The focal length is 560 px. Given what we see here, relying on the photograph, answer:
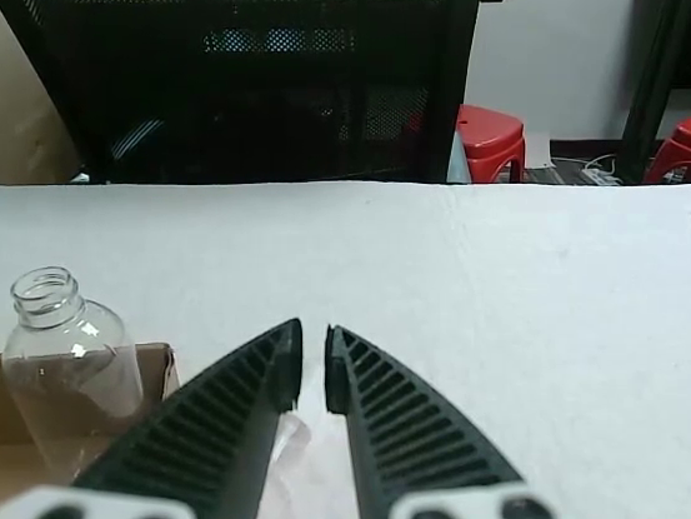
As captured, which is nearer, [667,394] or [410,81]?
[667,394]

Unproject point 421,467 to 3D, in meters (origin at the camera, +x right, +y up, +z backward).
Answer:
(0.012, -0.033, -0.090)

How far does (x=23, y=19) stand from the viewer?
0.542 metres

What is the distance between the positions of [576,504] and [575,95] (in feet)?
7.459

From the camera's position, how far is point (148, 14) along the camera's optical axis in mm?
523

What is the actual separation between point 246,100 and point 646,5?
1999 mm

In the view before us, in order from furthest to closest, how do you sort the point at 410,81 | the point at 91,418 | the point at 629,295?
the point at 410,81 > the point at 629,295 > the point at 91,418

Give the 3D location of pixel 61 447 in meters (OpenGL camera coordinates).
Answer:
(-0.097, -0.064, -0.192)

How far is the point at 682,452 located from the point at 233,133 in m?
0.517

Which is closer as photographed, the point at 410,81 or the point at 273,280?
the point at 273,280

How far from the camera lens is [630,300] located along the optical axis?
1.173 ft

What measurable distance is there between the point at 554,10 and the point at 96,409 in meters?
2.235

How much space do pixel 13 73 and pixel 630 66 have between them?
206.8cm

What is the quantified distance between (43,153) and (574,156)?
1973 millimetres

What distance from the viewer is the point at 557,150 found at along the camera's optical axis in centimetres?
236.4

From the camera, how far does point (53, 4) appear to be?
0.524m

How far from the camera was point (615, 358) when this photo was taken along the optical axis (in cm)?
31.5

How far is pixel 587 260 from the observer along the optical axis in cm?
39.3

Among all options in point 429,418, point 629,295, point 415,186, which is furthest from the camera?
point 415,186

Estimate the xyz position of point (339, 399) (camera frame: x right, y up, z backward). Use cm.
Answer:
(-0.1, -3.1, -12.5)

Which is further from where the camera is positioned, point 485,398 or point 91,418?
point 485,398

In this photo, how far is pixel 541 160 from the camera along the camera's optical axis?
2313 millimetres

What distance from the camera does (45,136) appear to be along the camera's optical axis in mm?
1453
